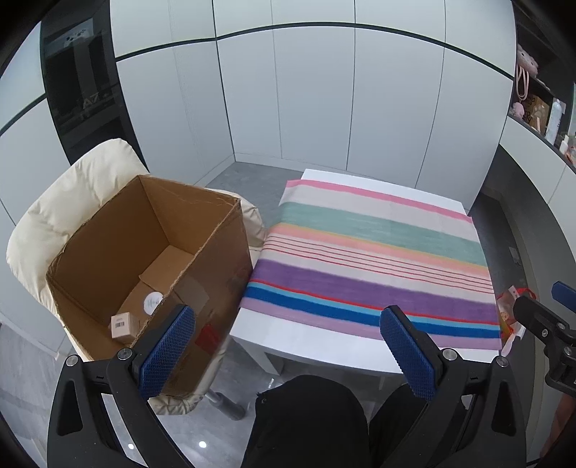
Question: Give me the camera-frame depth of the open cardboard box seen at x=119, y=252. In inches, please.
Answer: ~14.9 inches

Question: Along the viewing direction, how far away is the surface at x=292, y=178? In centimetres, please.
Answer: ~146.9 centimetres

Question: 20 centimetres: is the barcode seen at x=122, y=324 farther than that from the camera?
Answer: yes

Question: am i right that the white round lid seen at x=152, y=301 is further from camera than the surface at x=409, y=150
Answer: no

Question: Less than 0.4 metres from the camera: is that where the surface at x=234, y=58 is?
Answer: no

